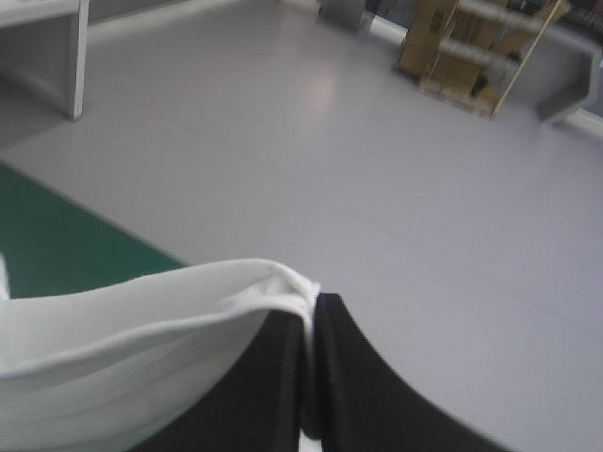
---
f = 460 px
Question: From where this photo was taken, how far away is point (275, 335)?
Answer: 9.5 cm

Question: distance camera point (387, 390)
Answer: 7.5 cm

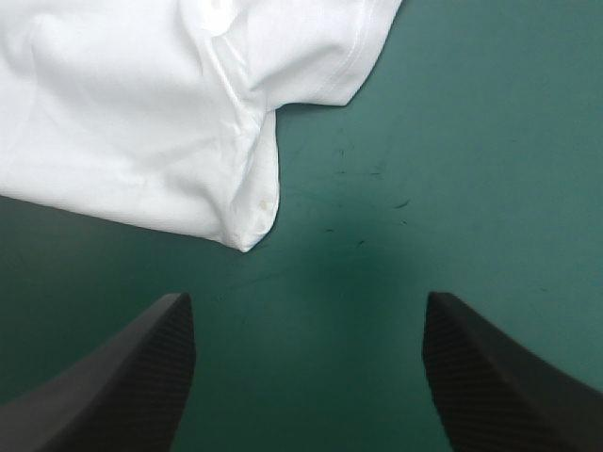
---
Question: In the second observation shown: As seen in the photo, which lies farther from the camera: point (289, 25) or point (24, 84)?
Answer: Point (24, 84)

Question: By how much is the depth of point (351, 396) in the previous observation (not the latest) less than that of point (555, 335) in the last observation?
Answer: 18.7 cm

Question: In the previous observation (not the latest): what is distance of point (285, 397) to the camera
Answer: 7.4 cm

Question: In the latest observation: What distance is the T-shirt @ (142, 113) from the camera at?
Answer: 26.5 cm

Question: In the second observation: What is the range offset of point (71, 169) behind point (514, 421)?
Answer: 20.8 cm

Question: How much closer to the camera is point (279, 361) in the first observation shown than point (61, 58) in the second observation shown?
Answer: 19.5 cm

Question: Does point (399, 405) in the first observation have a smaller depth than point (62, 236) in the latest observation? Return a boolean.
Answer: True

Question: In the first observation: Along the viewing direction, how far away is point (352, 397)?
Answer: 7.3 cm

